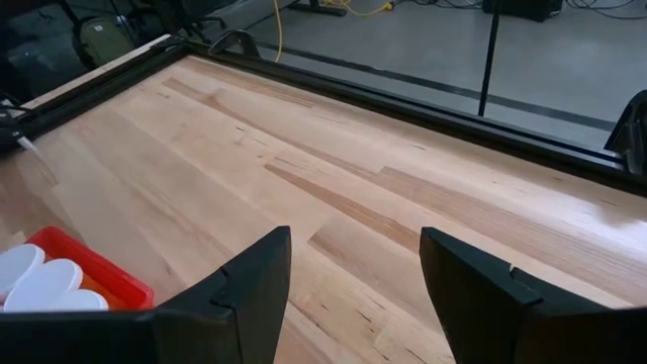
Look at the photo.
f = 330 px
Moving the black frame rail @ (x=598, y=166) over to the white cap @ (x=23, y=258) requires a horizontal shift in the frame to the left.
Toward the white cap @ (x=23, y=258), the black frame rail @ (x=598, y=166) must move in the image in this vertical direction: down.
